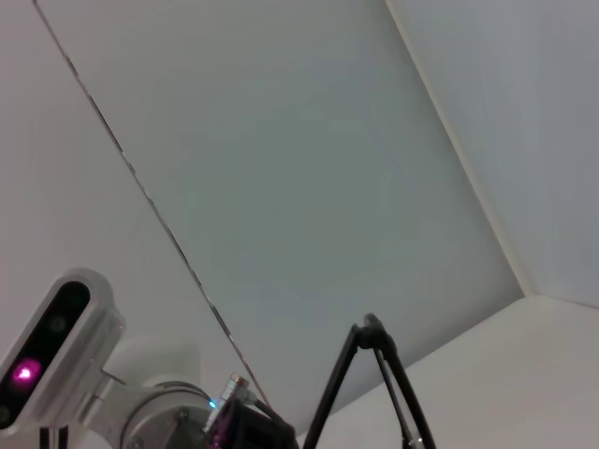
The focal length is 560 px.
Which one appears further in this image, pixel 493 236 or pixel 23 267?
pixel 493 236

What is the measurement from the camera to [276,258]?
0.69 meters

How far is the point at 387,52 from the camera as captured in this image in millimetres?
713

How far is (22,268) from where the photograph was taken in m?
0.62

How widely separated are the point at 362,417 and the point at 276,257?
22.8cm

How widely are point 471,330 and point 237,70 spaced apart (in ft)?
1.53

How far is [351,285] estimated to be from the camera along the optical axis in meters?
0.73

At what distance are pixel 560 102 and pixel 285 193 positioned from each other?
1.026 ft

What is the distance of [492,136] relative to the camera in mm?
678

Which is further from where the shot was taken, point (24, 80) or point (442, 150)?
point (442, 150)

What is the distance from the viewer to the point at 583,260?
2.143 ft

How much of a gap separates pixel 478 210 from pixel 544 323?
166 mm

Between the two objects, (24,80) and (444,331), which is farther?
(444,331)

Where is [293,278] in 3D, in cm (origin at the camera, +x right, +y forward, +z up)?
(-1.5, 70.3, -6.5)

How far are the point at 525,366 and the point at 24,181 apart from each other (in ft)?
1.94

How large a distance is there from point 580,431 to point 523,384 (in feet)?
0.36

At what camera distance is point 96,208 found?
63.5 centimetres

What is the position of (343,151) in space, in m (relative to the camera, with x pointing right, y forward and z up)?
(0.046, 0.706, 0.094)

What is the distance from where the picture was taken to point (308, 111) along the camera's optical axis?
0.69 m

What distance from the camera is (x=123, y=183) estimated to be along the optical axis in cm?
64.0

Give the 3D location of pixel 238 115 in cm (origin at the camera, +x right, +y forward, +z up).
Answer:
(-8.0, 66.7, 13.0)
